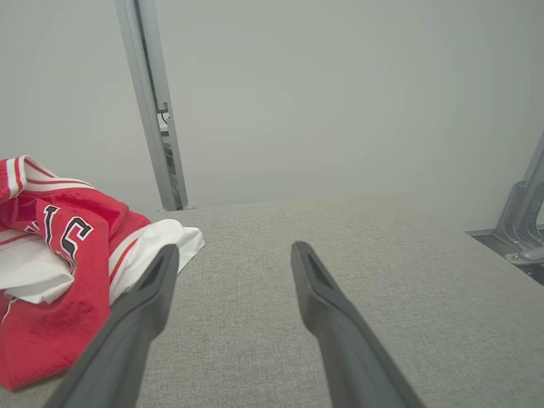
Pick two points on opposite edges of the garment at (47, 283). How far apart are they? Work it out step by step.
True size: about 18.1 cm
Opposite edges: (4, 385), (90, 185)
Size in pixels = sqrt((90 - 4)^2 + (385 - 185)^2) = 218 px
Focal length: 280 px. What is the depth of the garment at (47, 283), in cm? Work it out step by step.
Depth = focal length * true size / size in pixels = 280 * 18.1 / 218 = 23.2 cm
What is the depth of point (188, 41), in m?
0.565
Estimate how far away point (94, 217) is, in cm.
25.4
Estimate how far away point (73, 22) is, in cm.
53.6
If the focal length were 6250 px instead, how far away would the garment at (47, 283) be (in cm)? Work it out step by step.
Depth = focal length * true size / size in pixels = 6250 * 18.1 / 218 = 518.9 cm
